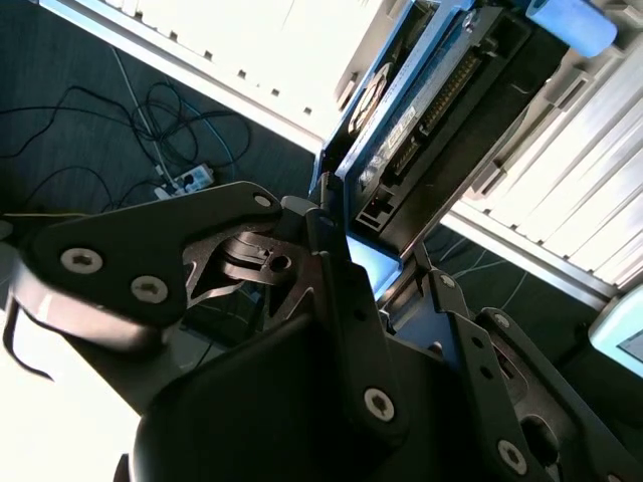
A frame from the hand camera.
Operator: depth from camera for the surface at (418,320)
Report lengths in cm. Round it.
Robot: Close to 12cm.
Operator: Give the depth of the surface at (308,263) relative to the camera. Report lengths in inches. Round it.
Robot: Roughly 4in.
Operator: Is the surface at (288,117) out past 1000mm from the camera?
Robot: No
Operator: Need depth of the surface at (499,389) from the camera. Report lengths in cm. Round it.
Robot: Maybe 9cm.
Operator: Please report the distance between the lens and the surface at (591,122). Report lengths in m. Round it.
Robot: 0.40m or so.
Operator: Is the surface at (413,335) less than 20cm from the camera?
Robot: Yes
